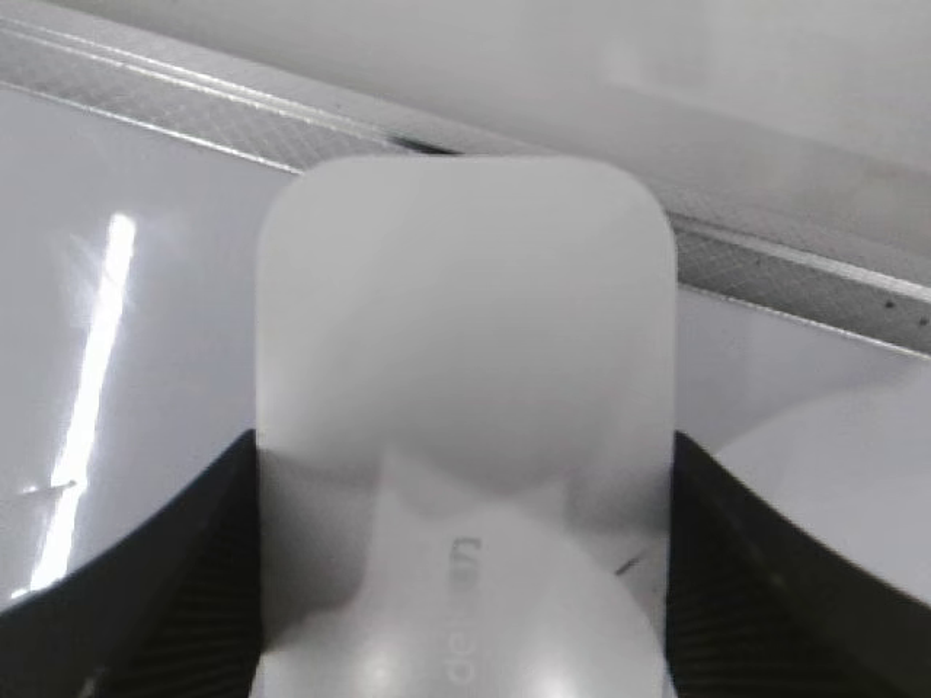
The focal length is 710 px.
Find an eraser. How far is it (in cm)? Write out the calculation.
Pixel: (466, 365)
Endpoints: (257, 426), (673, 429)
Apparent span = √((673 - 257)² + (429 - 426)²) = 416 px
Physical span ≈ 6.0 cm
Depth = focal length × physical span / apparent span = 710 × 6.0 / 416 = 10.2 cm
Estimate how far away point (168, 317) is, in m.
0.145
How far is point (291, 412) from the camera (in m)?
0.103
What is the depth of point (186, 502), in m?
0.092
